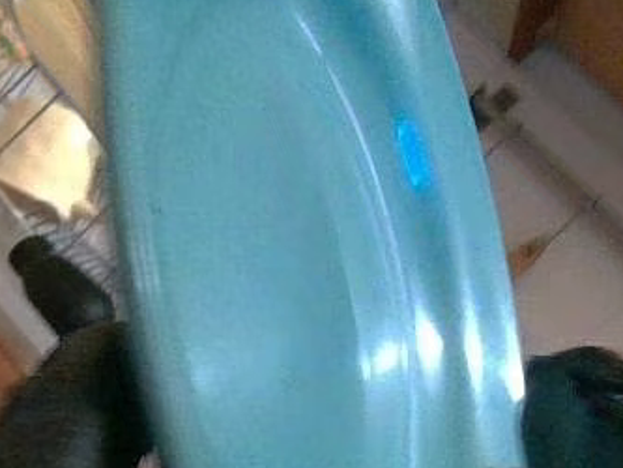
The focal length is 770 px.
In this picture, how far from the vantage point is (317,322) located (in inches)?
6.32

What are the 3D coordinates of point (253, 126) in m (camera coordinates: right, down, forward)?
(-0.012, -0.021, 0.155)

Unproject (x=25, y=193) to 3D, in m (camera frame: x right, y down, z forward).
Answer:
(-0.203, -0.027, 0.529)

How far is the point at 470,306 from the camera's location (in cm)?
22.0

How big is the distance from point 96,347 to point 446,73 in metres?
0.177

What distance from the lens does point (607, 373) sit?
0.087 meters

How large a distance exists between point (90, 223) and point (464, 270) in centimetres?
39.6

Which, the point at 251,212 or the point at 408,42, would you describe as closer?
the point at 251,212

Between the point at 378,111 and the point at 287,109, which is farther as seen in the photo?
the point at 378,111

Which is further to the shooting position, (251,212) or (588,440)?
(251,212)

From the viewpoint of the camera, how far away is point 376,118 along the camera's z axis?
8.53 inches

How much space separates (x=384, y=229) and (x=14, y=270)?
314 millimetres

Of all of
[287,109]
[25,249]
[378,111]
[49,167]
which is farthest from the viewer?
[49,167]

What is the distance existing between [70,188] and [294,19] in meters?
0.393

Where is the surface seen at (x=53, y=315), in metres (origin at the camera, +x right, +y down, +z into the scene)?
(-0.151, 0.048, 0.430)

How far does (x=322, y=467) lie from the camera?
0.463ft

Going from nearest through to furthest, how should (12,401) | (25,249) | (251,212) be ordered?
1. (12,401)
2. (251,212)
3. (25,249)

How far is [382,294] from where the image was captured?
7.84 inches

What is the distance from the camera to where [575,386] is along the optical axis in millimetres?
89

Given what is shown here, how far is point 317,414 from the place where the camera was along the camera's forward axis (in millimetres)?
147

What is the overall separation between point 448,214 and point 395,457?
0.263ft

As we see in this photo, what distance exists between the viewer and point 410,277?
0.701 feet

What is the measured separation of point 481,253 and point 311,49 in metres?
0.081
